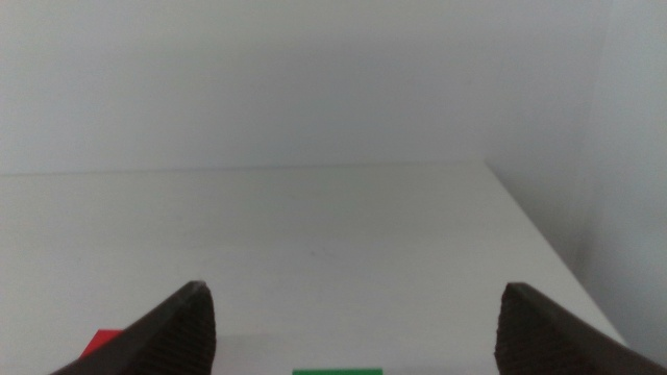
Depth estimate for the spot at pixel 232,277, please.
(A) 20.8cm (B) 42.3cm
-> (B)
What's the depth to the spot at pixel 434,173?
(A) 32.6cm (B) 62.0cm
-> (B)
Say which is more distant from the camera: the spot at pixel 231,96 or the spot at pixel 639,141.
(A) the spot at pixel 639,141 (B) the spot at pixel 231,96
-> (B)
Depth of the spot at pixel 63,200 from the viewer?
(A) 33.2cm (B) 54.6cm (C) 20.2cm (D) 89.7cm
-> (B)
